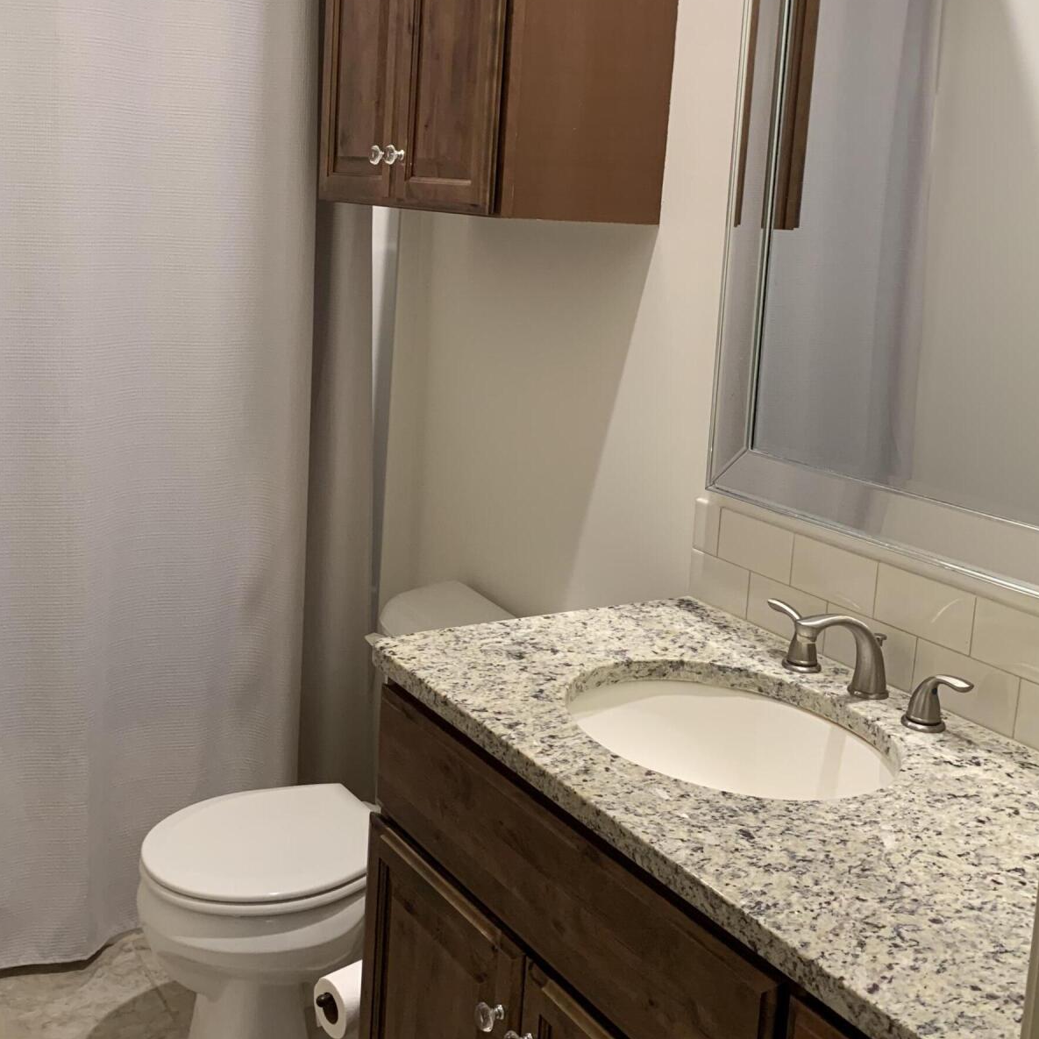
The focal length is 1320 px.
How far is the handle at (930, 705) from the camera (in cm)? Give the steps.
Edges: (953, 676), (915, 730)
Real span ~ 7.8 cm
Span in pixels = sqrt((953 - 915)**2 + (730 - 676)**2) = 66 px
Depth = focal length * real span / span in pixels = 1320 * 7.8 / 66 = 156.0 cm
